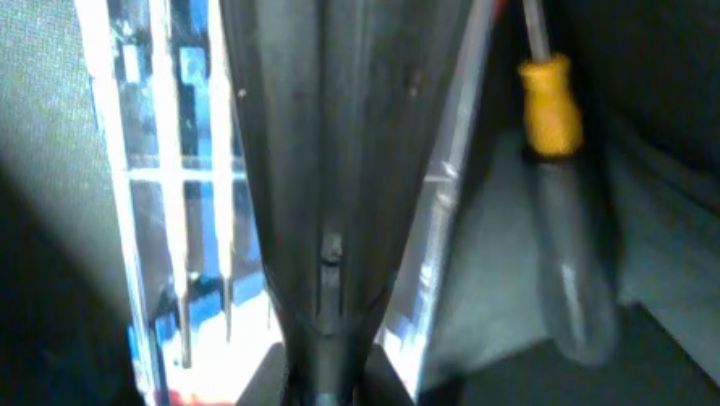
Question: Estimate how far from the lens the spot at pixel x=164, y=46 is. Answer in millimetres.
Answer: 104mm

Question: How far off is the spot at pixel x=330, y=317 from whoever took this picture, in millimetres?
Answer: 80mm

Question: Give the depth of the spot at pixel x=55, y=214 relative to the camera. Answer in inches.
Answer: 5.3in

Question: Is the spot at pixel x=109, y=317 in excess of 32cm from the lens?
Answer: no

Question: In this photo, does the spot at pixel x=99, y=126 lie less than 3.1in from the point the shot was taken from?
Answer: no

